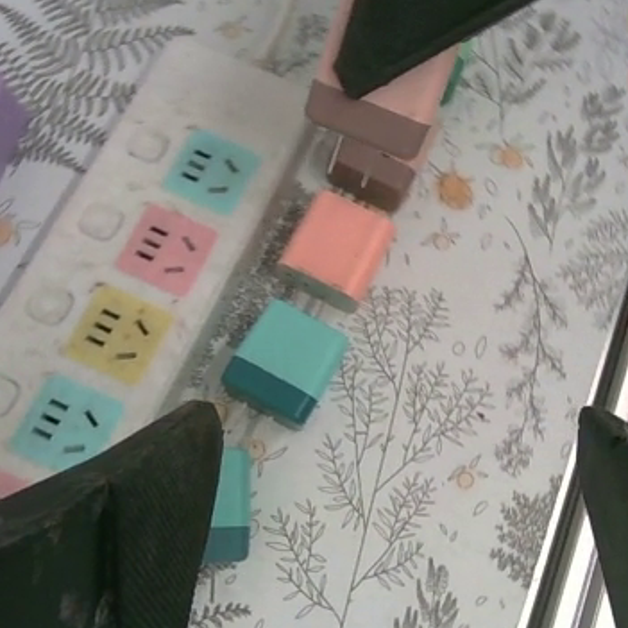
### With respect to the white power strip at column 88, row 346, does a rightward slide of the gripper in the camera image move it away from it or toward it?
1) toward it
2) away from it
2

### Where, right or left, would the white power strip be in a top-bottom flipped copy of the picture?
1) left
2) right
1

